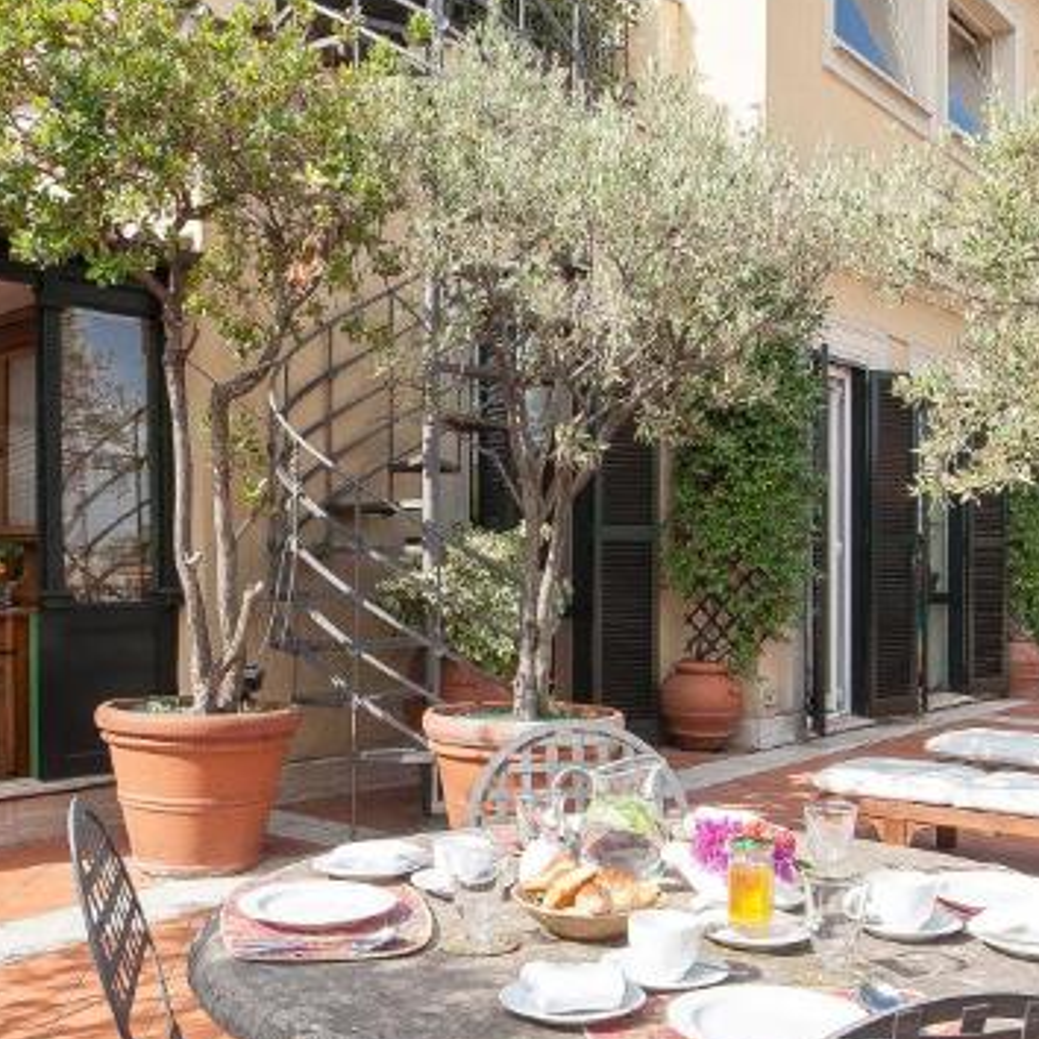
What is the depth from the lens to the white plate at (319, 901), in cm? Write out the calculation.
Edge pixels: (232, 905), (400, 905)
Physical span parallel to the image plane ≈ 26.4 cm
Apparent span = 400 − 232 = 168 px
Focal length ≈ 1320 px
Depth = focal length × physical span / apparent span = 1320 × 26.4 / 168 = 207.4 cm
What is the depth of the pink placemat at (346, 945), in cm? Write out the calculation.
Edge pixels: (218, 936), (437, 925)
Physical span parallel to the image plane ≈ 31.9 cm
Apparent span = √((437 − 218)² + (936 − 925)²) = 219 px
Depth = focal length × physical span / apparent span = 1320 × 31.9 / 219 = 192.3 cm
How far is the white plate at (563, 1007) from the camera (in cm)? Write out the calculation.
Edge pixels: (497, 999), (645, 1004)
Physical span parallel to the image plane ≈ 18.9 cm
Apparent span = √((645 − 497)² + (1004 − 999)²) = 148 px
Depth = focal length × physical span / apparent span = 1320 × 18.9 / 148 = 168.6 cm
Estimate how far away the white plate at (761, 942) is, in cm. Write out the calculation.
Edge pixels: (709, 939), (814, 935)
Physical span parallel to the image plane ≈ 15.5 cm
Apparent span = √((814 − 709)² + (939 − 935)²) = 105 px
Depth = focal length × physical span / apparent span = 1320 × 15.5 / 105 = 194.9 cm
